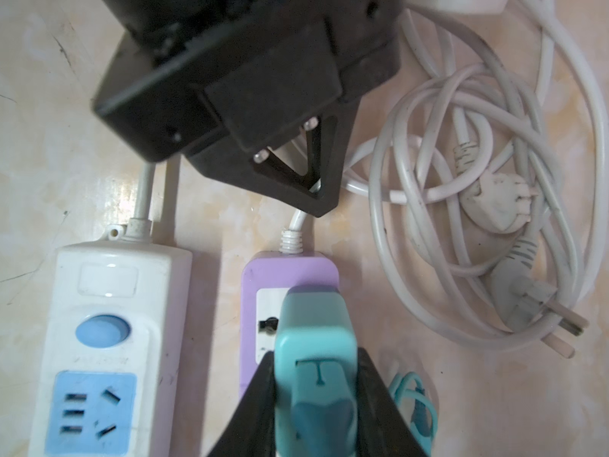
Estimate the distance between the camera and the teal plug at 314,336.
=> 7.8 cm.
camera to the white power strip at 118,316 distance pls
=> 12.4 cm.
Which object lies further away from the lens, the purple power strip at 251,285 or pixel 519,136?
=> Pixel 519,136.
Assess if pixel 279,85 is at a larger distance from the camera than pixel 586,285. True or false?
=> False.
